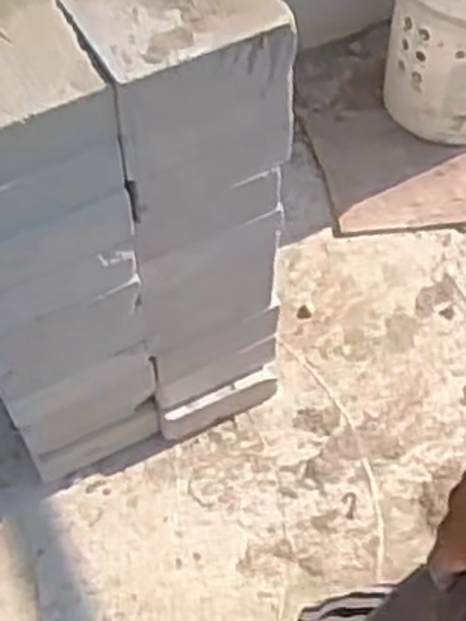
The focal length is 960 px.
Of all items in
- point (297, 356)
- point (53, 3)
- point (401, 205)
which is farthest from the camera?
point (401, 205)

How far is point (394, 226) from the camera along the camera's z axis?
1.68m

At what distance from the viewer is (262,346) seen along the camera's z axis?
4.625 feet

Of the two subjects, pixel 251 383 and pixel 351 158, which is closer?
pixel 251 383

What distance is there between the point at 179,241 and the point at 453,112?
80.0cm

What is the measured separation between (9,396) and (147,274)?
0.741 feet

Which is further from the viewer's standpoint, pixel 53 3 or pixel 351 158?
pixel 351 158

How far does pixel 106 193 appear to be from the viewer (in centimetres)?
97.5

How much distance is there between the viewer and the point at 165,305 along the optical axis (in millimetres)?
1182

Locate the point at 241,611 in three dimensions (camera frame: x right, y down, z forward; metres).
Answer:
(0.010, 0.408, 1.330)

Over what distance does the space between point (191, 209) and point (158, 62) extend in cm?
22.3

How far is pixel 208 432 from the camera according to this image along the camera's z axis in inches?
57.17

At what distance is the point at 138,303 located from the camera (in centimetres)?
115.1

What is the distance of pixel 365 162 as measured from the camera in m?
1.74

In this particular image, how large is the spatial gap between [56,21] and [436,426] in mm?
879

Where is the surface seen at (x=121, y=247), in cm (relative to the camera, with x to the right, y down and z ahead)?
(-12.3, -7.0, 105.6)

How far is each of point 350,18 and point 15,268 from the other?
107.4 centimetres

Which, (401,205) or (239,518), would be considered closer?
(239,518)

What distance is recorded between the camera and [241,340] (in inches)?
53.29

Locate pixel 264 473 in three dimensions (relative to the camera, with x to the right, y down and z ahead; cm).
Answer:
(4.5, 24.0, 143.8)

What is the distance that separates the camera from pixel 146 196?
3.330 feet

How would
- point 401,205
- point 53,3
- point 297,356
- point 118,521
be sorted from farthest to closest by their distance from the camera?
point 401,205 > point 297,356 > point 118,521 > point 53,3

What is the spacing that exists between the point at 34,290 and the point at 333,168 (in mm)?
833
